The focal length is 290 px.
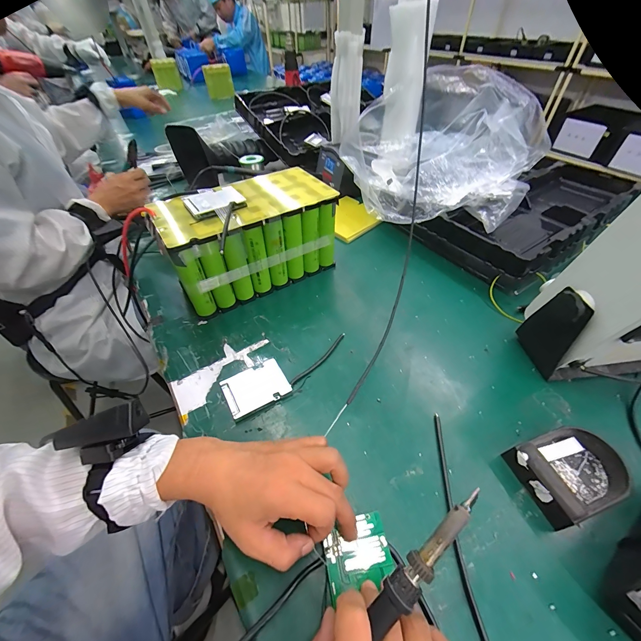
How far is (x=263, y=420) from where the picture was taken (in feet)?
1.19

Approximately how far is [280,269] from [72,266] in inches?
16.25

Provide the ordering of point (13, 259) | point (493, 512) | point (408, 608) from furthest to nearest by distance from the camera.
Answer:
point (13, 259) > point (493, 512) > point (408, 608)

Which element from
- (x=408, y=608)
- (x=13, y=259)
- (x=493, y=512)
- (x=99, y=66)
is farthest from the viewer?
(x=99, y=66)

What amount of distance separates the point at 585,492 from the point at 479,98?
22.07 inches

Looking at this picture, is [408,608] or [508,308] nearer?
[408,608]

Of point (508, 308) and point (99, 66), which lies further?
point (99, 66)

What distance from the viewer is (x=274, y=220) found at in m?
0.44

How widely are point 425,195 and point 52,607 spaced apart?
0.83 metres

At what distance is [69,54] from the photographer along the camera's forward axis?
1.08 m

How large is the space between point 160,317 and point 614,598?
599 millimetres

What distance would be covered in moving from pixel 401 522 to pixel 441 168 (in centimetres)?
56.6

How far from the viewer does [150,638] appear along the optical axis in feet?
1.21

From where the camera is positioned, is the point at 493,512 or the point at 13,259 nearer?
the point at 493,512

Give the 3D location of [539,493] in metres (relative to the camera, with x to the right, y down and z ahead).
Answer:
(0.221, 0.175, 0.293)

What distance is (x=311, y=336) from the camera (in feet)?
1.50

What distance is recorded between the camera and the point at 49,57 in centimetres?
99.3

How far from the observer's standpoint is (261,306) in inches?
19.77

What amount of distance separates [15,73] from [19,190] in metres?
0.82

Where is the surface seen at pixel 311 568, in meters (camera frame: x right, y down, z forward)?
(-0.008, 0.228, 0.267)

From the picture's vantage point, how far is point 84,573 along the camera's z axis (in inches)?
16.10

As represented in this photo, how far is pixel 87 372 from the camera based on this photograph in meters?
0.71

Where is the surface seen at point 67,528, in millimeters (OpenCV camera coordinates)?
(-221, 182, 253)
